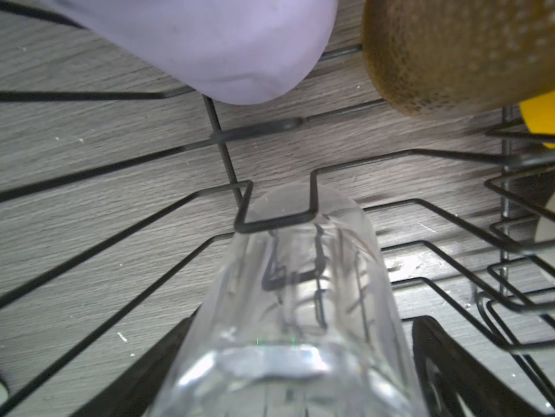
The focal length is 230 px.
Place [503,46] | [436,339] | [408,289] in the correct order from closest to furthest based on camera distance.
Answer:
[503,46]
[436,339]
[408,289]

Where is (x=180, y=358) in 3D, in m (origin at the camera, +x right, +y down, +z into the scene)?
(-0.029, 0.043, 0.077)

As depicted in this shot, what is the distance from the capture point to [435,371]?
74 millimetres

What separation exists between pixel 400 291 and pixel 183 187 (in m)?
0.167

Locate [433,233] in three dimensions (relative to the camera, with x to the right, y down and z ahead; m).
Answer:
(0.105, 0.016, 0.146)

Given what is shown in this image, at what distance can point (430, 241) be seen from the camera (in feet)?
0.485

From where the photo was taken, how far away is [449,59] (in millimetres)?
63

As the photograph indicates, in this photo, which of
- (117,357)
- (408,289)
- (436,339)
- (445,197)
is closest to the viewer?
(436,339)

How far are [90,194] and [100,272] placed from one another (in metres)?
0.057

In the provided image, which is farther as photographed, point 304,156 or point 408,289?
point 408,289

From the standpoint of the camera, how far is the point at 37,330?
0.212 m

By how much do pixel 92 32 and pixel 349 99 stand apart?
148 millimetres

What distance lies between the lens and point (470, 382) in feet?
0.192

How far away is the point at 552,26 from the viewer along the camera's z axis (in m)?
0.040

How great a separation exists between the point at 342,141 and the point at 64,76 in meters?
0.166

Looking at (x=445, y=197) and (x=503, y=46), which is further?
(x=445, y=197)

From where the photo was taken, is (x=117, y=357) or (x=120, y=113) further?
(x=117, y=357)

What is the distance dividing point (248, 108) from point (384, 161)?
0.086 meters

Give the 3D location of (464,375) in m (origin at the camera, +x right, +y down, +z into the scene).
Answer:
(0.053, 0.044, 0.061)

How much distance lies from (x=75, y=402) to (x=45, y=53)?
0.263 m

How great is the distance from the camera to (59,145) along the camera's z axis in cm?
16.1

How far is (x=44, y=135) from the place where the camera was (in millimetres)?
160

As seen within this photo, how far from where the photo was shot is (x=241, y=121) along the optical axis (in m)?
0.137
